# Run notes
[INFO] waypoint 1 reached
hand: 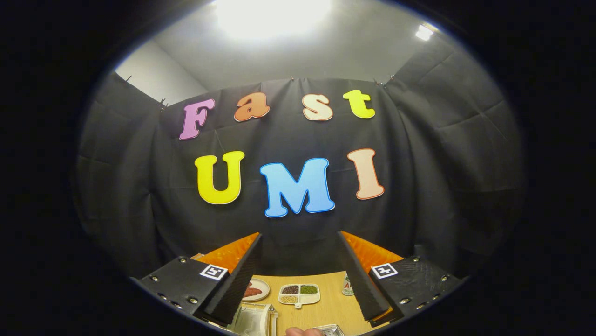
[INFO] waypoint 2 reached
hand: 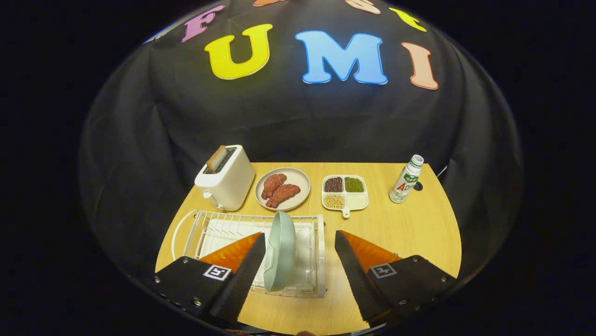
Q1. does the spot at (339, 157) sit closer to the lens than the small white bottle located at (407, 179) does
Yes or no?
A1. No

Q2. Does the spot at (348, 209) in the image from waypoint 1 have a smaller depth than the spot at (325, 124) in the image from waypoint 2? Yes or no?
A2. No

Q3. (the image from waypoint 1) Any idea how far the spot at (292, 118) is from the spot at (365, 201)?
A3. Around 59.2cm

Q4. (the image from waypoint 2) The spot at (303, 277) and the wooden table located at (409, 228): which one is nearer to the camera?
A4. The spot at (303, 277)

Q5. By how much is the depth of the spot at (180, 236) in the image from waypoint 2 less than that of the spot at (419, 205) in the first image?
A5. 24.3cm

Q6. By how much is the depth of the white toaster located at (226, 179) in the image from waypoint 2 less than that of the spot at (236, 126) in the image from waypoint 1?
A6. 28.4cm

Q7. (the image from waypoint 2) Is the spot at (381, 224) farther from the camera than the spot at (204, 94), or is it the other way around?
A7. The spot at (204, 94)

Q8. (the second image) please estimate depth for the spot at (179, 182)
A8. Around 69.7cm

